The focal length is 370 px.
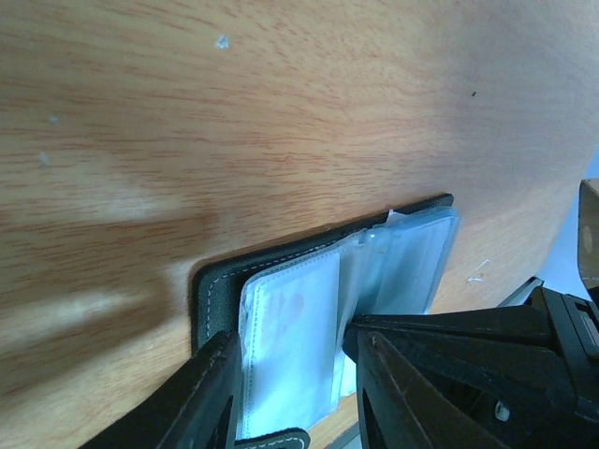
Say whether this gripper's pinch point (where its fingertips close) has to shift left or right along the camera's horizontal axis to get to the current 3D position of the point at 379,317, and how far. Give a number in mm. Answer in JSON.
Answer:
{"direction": "right", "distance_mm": 35}

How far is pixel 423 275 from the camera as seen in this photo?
18.9 centimetres

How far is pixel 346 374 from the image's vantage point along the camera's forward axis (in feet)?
0.57

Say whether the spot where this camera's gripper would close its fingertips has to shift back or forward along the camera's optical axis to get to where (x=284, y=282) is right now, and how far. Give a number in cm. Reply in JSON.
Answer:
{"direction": "forward", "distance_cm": 2.1}

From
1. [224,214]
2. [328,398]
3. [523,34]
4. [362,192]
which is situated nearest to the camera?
[224,214]

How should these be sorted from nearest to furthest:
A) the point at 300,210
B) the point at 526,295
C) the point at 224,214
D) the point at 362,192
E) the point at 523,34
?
the point at 224,214 < the point at 300,210 < the point at 362,192 < the point at 523,34 < the point at 526,295

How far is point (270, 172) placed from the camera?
4.16 inches

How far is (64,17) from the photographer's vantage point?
0.06 meters

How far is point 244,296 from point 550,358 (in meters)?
0.11

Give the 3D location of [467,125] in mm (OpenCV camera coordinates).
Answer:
(88, -49, 188)

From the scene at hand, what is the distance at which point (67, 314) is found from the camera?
0.08 m

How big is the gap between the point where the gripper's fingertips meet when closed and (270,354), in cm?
3.2

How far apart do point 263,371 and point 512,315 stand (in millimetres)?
105

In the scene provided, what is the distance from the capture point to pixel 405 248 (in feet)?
0.55

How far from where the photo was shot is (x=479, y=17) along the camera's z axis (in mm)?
156

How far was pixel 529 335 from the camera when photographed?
140 mm

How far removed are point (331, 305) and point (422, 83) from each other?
0.09 meters

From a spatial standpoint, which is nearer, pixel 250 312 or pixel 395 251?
pixel 250 312

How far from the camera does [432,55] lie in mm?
142

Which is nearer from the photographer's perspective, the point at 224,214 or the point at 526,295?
the point at 224,214

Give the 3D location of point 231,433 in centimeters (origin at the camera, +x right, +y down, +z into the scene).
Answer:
(-1.6, 5.3, 9.0)

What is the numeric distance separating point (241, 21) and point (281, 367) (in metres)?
0.11

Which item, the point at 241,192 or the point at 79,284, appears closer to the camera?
the point at 79,284

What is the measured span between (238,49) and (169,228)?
4.6 centimetres

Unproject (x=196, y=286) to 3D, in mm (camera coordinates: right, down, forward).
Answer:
(-27, 18, 100)

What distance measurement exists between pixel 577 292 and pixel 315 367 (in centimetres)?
66.3

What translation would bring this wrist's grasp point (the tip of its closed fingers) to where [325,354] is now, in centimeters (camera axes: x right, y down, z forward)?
(1.1, 2.1, 5.6)
